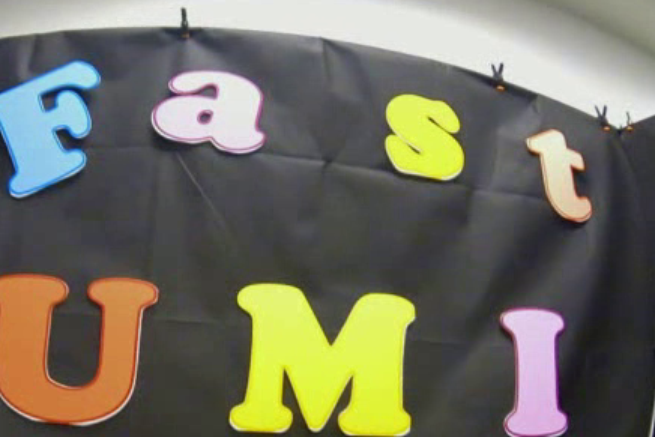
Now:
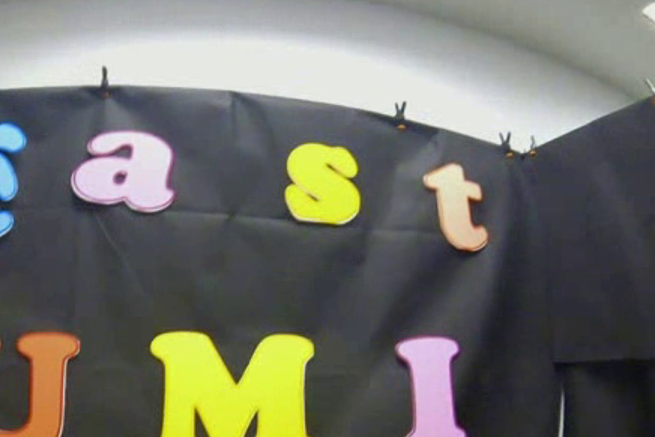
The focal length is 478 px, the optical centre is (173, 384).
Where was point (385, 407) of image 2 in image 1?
[486, 382]
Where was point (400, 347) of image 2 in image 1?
[504, 318]
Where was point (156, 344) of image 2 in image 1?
[244, 296]
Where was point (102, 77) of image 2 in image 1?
[182, 18]
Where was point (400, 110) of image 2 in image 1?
[497, 71]
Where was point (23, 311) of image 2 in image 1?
[95, 255]
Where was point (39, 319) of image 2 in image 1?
[114, 264]
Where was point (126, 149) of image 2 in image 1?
[211, 89]
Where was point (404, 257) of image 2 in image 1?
[510, 221]
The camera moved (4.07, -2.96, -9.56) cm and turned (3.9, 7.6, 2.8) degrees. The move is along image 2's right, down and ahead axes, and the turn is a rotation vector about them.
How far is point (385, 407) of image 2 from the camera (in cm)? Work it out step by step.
Match in image 1: (486, 382)
Lens distortion: too large to triangulate
Depth by eye ≈ 92.0 cm
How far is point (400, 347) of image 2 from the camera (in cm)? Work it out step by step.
Match in image 1: (504, 318)
Lens distortion: too large to triangulate
Depth by eye ≈ 92.4 cm
